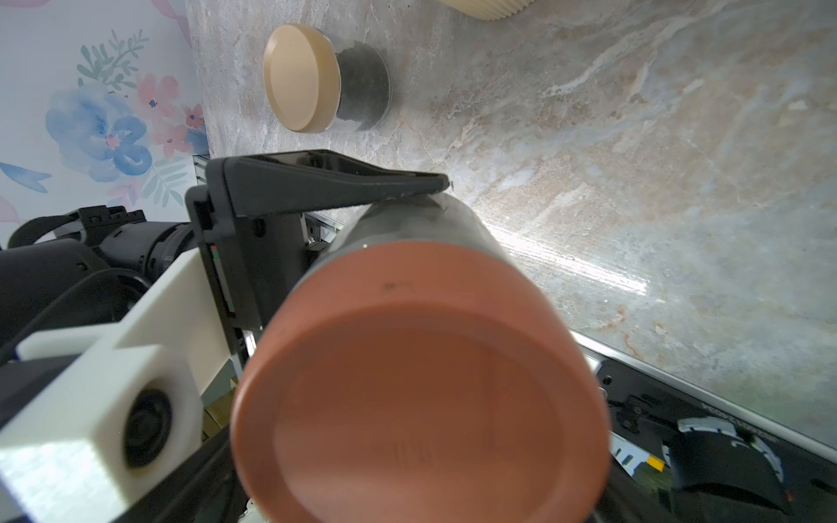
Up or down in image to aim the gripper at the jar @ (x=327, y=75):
up
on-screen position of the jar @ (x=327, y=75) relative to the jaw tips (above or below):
above
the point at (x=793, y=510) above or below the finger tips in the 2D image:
below
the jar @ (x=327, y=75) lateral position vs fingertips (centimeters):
6.6 to the left
